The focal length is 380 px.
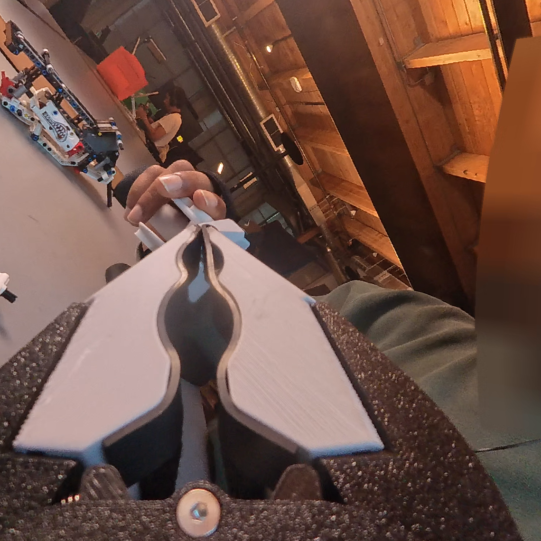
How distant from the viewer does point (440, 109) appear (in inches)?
174.77

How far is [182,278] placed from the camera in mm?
104

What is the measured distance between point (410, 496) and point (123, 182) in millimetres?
307

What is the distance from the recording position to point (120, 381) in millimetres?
72

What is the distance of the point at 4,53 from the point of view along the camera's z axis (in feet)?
1.761

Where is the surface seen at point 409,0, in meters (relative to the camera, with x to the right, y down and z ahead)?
(1.248, -2.544, 3.872)

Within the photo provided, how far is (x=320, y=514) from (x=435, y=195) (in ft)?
17.212

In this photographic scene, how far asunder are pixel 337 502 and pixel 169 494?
0.241 m

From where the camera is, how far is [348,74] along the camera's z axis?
158.99 inches

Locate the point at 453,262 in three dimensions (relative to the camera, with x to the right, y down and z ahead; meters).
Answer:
(2.236, -0.111, 5.308)

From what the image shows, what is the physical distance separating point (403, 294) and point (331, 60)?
409.3 centimetres

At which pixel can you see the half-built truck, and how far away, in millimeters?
(59,122), 432 millimeters

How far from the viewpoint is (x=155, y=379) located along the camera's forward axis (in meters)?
0.073

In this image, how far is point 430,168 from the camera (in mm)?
4707

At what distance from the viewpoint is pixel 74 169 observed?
1.707 ft
